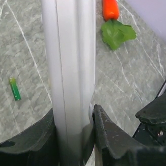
* **the green battery at <15, 88> camera distance (metres):** 0.361
* **pixel <106, 70> camera range (metres):** 0.493
* **farther item, pixel <65, 24> vs pixel <135, 55>:** pixel <135, 55>
* **straight-line distance the green battery at <15, 88> to pixel <106, 70> (metres):** 0.226
* **pixel <119, 151> z distance from camera (metres):** 0.068
